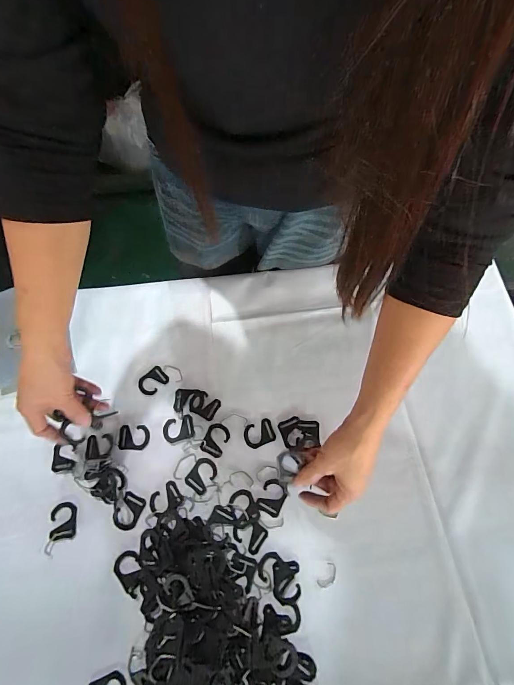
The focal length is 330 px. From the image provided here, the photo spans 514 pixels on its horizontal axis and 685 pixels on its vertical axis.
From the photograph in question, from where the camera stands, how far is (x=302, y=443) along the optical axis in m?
0.483

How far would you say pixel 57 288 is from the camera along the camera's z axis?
0.339 metres

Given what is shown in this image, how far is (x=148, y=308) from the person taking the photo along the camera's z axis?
0.557m

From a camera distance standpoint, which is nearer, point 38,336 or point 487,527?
point 38,336

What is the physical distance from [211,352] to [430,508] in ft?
1.252

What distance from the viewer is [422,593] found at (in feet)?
1.395

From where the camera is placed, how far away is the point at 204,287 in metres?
0.572

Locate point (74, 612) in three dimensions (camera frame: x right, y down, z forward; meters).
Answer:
(-0.231, 0.341, 0.435)

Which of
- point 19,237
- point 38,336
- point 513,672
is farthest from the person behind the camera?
point 513,672

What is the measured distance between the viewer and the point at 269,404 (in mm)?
506

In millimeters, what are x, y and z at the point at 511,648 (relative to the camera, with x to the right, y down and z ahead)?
(305, 366, 406)

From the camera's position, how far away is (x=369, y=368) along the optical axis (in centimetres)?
34.7

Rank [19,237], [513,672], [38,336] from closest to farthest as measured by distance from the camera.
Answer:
[19,237], [38,336], [513,672]

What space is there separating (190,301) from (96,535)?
35.9cm

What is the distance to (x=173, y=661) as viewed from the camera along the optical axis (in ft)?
1.248

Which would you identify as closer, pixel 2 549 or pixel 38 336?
pixel 38 336

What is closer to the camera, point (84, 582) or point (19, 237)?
point (19, 237)

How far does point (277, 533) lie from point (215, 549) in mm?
82

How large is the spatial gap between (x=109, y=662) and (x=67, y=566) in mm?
121

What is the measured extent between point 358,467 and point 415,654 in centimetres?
27.2

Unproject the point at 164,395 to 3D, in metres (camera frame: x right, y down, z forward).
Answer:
(-0.142, 0.080, 0.512)

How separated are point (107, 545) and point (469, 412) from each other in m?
0.541

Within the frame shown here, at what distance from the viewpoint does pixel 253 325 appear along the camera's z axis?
546 millimetres
